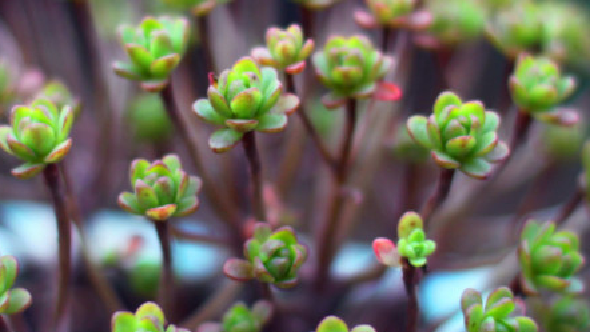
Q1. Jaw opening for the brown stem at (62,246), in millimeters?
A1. The brown stem at (62,246): about 2 millimeters.

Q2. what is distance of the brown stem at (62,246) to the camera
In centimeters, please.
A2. Roughly 18.6 centimeters from the viewpoint.

